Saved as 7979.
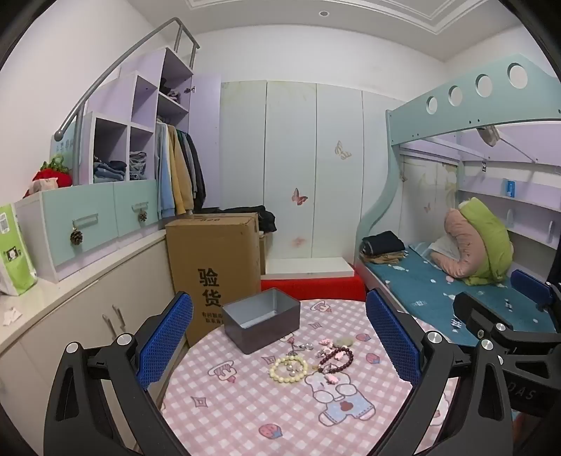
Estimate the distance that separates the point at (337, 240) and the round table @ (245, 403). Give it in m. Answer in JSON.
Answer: {"answer_m": 1.61}
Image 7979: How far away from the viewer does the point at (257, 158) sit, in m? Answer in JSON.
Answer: {"answer_m": 1.60}
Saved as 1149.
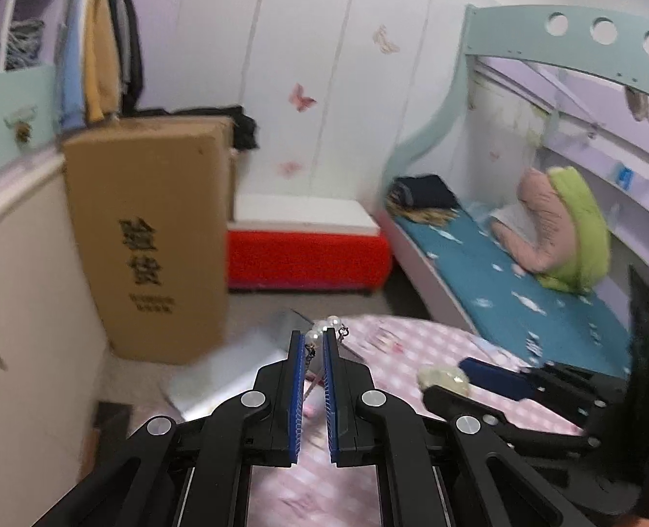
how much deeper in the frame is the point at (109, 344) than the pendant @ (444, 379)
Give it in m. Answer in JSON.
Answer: {"answer_m": 0.73}
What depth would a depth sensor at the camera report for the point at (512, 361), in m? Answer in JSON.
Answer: {"answer_m": 0.36}
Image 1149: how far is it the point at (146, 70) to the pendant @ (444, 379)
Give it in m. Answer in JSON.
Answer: {"answer_m": 1.43}
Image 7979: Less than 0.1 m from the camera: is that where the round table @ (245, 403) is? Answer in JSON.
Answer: {"answer": false}
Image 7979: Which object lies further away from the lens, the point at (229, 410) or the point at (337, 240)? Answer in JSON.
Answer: {"answer": "point at (337, 240)"}
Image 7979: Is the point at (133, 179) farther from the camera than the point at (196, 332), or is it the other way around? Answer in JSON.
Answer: {"answer": "point at (196, 332)"}
